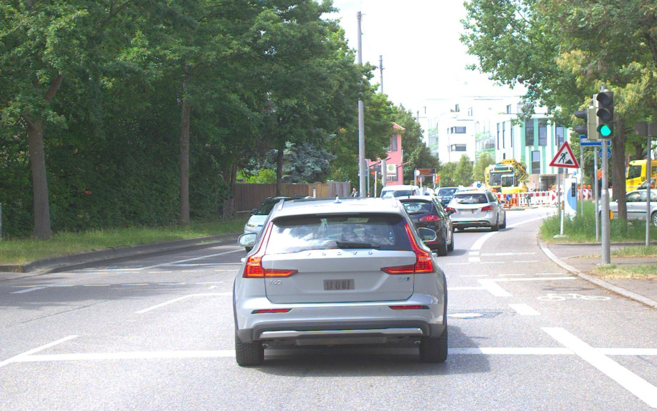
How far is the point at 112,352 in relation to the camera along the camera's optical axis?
13728mm

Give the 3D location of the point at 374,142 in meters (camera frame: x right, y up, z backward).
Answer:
(2.53, 3.47, -76.53)

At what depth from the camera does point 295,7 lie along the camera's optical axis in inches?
1846

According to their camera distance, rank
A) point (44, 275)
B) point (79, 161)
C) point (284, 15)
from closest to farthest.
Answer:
point (44, 275), point (284, 15), point (79, 161)

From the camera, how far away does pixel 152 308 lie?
1966 cm

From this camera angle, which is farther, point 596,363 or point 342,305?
point 596,363

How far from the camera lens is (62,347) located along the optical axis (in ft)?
47.5

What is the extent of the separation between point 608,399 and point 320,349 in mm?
2473

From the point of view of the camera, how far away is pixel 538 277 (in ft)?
78.0

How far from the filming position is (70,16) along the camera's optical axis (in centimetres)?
3314

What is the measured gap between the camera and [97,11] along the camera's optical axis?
3047cm

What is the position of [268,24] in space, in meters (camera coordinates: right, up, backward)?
(-1.93, 5.75, -44.15)

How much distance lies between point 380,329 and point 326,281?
1.92 feet

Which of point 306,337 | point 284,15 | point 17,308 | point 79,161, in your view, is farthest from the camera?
point 79,161

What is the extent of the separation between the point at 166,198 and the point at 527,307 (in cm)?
3691

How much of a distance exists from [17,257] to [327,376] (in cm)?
2009

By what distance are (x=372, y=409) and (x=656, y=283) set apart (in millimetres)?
12596

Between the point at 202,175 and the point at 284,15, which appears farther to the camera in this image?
the point at 202,175

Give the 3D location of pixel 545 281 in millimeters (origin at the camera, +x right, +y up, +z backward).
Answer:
(3571, -1244, -22716)

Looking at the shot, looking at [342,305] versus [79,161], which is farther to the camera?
[79,161]

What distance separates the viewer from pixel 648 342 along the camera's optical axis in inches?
550

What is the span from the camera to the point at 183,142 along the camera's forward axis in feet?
173

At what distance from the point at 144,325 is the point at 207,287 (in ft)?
23.8
